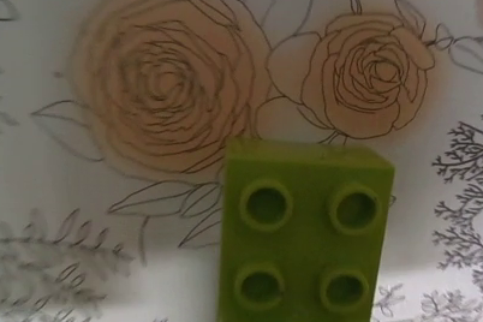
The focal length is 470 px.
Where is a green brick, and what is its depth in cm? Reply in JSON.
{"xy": [305, 206], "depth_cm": 8.5}
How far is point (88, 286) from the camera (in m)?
0.109
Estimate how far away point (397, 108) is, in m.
0.102
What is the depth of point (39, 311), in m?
0.110
